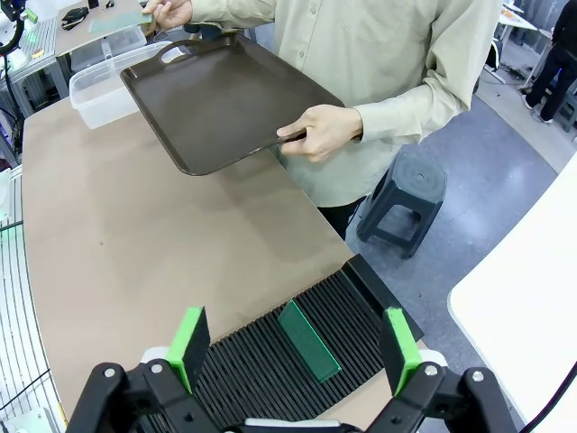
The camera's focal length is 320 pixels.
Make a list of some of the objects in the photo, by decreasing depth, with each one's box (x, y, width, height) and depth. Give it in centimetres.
- clear plastic bin: [70, 26, 76, 46]; 175.6 cm
- dark gray plastic stool: [357, 152, 89, 107]; 135.1 cm
- clear plastic bin: [69, 41, 101, 88]; 79.5 cm
- white table: [449, 157, 128, 275]; 54.3 cm
- black ribbed rack: [196, 255, 204, 173]; 44.8 cm

